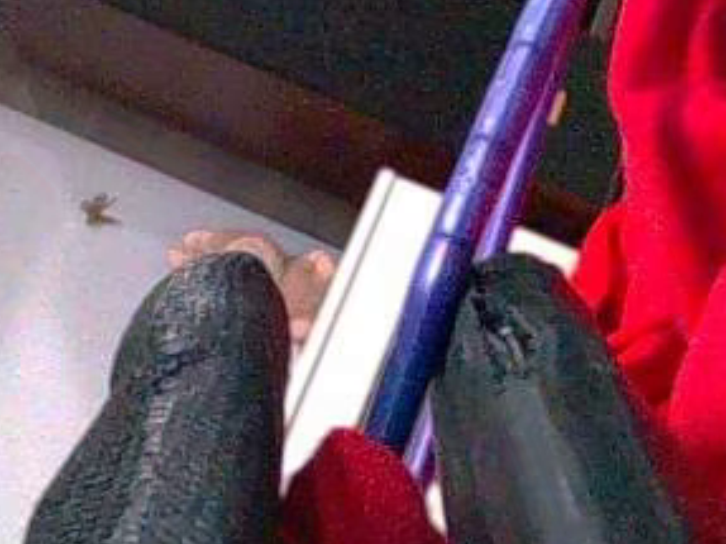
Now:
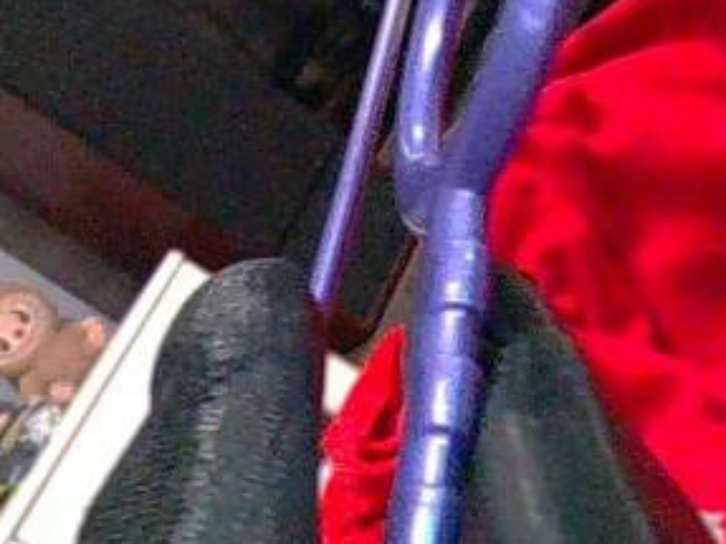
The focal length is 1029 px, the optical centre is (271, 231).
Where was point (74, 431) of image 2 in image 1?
[313, 368]
